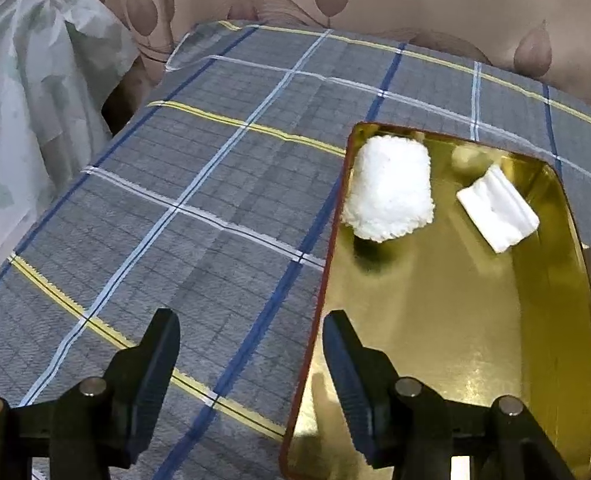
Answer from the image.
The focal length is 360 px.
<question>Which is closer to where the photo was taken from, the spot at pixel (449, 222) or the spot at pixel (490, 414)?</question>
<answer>the spot at pixel (490, 414)</answer>
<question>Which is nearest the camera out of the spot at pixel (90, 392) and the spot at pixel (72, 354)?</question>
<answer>the spot at pixel (90, 392)</answer>
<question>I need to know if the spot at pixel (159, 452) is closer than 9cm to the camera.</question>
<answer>no</answer>
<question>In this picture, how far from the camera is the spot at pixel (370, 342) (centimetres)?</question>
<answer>~20.8cm</answer>
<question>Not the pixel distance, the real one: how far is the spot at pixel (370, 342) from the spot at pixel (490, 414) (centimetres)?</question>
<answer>~13.8cm</answer>
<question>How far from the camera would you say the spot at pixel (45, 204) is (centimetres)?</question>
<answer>~55.9cm</answer>
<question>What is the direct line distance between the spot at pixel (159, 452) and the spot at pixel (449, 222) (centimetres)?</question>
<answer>~24.6cm</answer>
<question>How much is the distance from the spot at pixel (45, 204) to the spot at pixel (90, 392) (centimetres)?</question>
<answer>~65.5cm</answer>
